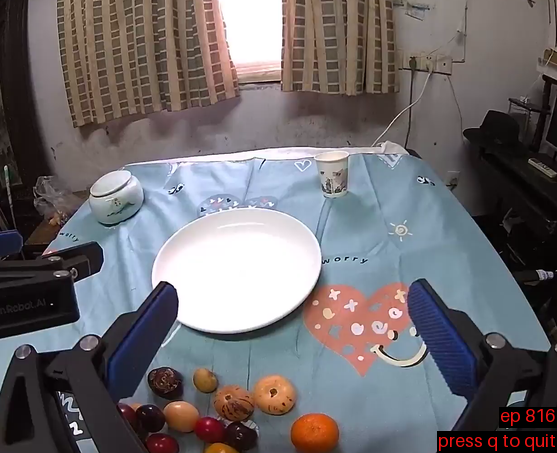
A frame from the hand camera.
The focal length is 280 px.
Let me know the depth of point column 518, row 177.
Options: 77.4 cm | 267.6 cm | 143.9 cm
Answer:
77.4 cm
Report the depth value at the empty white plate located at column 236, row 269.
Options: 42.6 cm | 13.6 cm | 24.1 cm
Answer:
42.6 cm
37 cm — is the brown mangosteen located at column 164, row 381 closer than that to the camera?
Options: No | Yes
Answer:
Yes
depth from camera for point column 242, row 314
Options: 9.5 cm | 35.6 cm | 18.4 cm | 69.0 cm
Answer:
35.6 cm
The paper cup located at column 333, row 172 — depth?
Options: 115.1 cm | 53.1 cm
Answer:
53.1 cm
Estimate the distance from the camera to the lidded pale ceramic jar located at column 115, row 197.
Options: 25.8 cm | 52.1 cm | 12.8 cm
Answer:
52.1 cm
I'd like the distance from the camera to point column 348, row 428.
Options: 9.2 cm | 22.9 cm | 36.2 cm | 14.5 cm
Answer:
22.9 cm
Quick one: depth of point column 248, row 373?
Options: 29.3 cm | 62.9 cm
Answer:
29.3 cm
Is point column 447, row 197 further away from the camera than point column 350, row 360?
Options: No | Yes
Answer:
Yes
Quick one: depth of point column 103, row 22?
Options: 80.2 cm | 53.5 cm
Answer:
80.2 cm
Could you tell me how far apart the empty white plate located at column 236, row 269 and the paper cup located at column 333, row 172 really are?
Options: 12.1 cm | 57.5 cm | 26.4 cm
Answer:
26.4 cm
